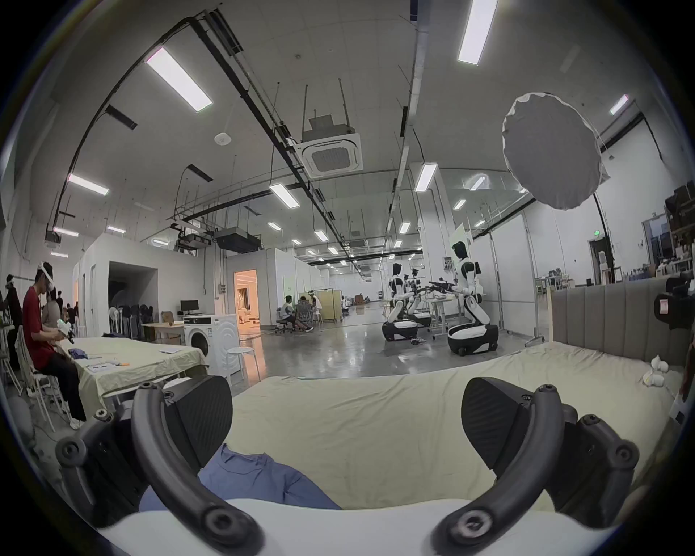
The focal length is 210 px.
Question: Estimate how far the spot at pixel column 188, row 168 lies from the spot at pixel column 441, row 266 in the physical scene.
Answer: The spot at pixel column 188, row 168 lies at a distance from the spot at pixel column 441, row 266 of about 872 cm.

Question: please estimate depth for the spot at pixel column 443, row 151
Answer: The spot at pixel column 443, row 151 lies at roughly 556 cm from the camera.

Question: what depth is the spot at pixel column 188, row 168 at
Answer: In camera coordinates, the spot at pixel column 188, row 168 has a depth of 457 cm.

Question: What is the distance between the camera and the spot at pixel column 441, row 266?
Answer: Looking through the camera, the spot at pixel column 441, row 266 is about 608 cm away.

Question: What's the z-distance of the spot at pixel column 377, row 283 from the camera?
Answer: The range from the camera to the spot at pixel column 377, row 283 is 853 cm.

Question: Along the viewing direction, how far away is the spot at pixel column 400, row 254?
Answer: Relative to the camera, the spot at pixel column 400, row 254 sits at a depth of 856 cm.

